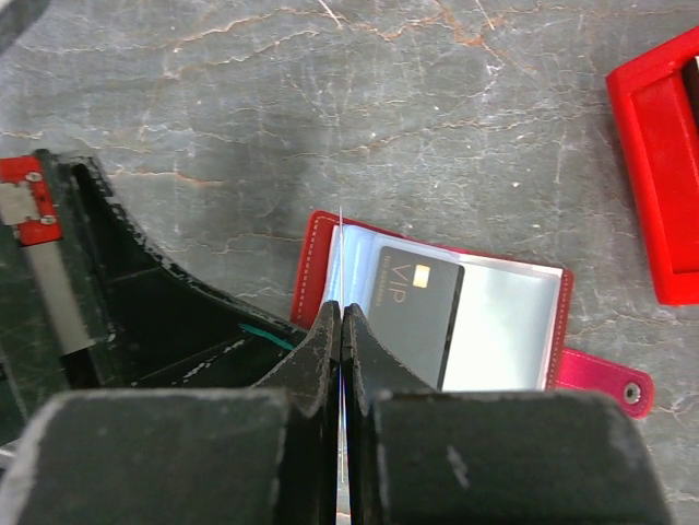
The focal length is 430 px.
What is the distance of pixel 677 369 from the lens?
229 mm

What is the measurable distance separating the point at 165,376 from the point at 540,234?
0.20 metres

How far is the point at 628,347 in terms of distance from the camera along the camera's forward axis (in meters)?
0.23

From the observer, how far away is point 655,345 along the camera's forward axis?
0.758 feet

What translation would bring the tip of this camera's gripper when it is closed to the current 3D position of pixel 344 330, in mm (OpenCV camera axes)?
(1, 1, -30)

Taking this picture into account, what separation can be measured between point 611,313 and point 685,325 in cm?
3.9

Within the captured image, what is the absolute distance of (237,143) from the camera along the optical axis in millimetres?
256

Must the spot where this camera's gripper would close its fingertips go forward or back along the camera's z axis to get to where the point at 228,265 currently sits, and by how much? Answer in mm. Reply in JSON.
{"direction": "forward", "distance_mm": 103}

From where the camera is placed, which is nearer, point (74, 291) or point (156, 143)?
point (74, 291)

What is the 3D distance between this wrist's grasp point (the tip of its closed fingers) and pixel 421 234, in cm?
11.0

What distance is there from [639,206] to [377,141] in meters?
0.14

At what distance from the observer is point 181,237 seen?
0.837 feet

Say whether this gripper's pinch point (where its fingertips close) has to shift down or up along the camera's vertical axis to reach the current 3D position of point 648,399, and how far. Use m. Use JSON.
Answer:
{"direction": "down", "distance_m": 0.054}

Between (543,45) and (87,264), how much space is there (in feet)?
0.85

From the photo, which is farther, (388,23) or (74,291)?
(388,23)

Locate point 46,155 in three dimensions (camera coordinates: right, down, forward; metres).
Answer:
(-0.072, -0.026, 0.101)

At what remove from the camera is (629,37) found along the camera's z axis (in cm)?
24.1

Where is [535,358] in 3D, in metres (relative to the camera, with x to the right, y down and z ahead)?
(0.100, 0.050, 0.227)

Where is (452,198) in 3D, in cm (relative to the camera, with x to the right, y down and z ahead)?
(6.0, -3.7, 24.4)

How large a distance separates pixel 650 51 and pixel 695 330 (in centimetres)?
14.7

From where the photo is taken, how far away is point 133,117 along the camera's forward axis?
26.2cm

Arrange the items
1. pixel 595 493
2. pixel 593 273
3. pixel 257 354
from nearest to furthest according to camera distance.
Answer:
pixel 595 493 < pixel 257 354 < pixel 593 273

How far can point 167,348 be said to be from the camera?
147 millimetres

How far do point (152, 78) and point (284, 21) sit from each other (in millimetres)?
89

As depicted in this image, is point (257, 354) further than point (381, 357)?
Yes

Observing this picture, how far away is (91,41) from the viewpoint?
0.876 ft

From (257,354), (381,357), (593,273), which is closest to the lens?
(381,357)
